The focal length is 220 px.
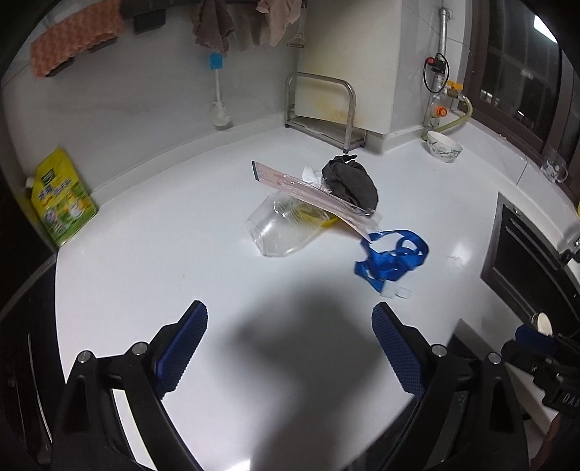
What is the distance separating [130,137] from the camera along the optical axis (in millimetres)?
334

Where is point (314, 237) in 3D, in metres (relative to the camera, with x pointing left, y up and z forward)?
(-0.034, 0.007, 0.304)

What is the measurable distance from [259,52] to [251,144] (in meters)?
0.244

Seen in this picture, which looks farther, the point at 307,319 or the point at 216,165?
the point at 216,165

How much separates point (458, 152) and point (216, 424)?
0.754m

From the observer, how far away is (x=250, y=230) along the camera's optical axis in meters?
0.307

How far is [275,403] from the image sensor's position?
0.169m

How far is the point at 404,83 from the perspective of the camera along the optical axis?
383 millimetres

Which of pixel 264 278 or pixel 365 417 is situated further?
pixel 264 278

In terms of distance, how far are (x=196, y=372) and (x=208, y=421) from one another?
5.3 cm

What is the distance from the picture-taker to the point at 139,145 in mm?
359

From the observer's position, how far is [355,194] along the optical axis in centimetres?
31.4

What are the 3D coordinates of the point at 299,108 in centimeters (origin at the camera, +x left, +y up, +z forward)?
(-2.4, 35.8, 51.5)

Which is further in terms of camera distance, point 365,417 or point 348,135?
point 348,135

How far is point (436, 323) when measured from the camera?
217mm

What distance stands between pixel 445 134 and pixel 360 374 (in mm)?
774

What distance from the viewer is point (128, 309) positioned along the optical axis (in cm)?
22.0
